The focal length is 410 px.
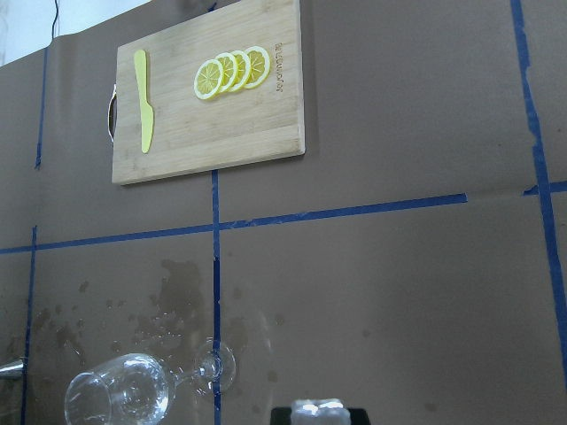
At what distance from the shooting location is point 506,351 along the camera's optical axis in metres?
0.40

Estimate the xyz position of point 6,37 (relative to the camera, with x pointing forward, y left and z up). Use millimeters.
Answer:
(1075, 734, 459)

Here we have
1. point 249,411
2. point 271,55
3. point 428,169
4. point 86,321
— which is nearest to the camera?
point 428,169

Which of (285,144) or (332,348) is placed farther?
(285,144)

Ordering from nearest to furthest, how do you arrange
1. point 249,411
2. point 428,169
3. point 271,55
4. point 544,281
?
point 544,281
point 428,169
point 249,411
point 271,55

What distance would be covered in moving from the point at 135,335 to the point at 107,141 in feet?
1.07

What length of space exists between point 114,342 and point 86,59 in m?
0.51

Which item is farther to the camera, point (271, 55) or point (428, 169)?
point (271, 55)

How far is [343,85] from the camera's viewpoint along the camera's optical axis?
1.706 ft

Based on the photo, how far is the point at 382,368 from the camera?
45.2 cm

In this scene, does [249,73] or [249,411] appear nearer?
[249,411]

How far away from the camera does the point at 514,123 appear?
429 mm

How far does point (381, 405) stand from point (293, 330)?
12.8cm

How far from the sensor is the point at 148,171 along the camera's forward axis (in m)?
0.62

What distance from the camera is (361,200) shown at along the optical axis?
48.9 cm

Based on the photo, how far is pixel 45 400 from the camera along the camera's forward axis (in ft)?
2.21

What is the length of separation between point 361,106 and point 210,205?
0.809 ft

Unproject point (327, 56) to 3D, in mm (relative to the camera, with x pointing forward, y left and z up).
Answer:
(535, -56, 203)

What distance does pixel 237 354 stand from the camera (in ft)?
1.74

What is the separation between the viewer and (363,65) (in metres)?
0.51

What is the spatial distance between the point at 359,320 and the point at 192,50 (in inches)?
17.91

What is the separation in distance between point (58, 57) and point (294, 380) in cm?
73.2

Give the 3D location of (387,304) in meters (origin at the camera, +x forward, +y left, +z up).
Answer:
(0.459, -0.115, -0.104)
